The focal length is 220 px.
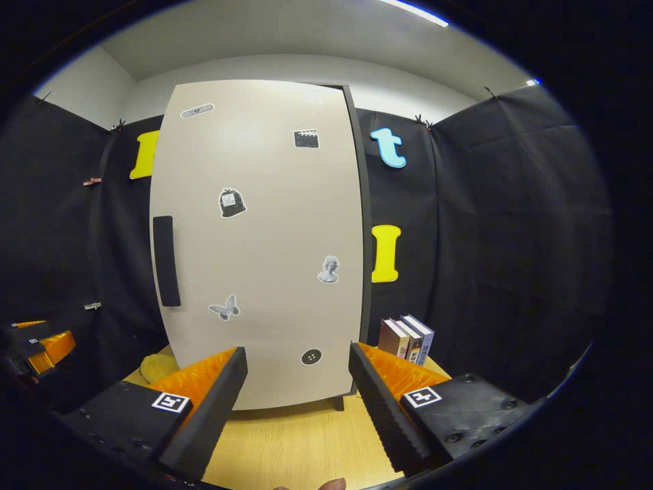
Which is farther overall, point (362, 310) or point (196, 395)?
point (362, 310)

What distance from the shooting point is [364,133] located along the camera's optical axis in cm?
93.4

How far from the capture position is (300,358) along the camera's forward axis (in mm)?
329

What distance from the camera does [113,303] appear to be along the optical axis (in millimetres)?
564

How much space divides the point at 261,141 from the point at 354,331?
0.396 meters

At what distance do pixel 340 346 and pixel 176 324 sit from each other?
0.282 meters

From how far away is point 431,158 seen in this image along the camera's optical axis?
1012 mm

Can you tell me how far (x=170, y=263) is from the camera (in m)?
0.233

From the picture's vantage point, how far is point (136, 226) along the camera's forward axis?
0.659m

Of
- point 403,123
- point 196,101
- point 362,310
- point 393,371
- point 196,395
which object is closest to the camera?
point 196,395

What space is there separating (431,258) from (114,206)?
1.551m

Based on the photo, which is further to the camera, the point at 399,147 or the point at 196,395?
the point at 399,147

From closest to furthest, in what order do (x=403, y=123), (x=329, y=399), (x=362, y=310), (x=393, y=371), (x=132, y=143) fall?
(x=393, y=371), (x=362, y=310), (x=329, y=399), (x=132, y=143), (x=403, y=123)

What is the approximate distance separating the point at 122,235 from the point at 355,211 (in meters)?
0.937

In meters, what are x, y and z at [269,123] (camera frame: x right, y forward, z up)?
(-0.082, 0.289, 0.220)

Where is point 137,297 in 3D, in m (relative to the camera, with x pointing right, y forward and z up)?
(-0.773, 0.630, -0.251)

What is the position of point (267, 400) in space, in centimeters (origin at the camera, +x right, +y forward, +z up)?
(-9.7, 30.8, -34.0)

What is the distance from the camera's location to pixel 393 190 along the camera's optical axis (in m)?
0.977

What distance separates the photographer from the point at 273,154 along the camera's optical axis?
0.295m

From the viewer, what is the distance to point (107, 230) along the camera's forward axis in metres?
0.583

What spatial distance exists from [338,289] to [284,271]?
0.098 m

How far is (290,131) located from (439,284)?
1.044 m

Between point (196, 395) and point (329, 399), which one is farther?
point (329, 399)
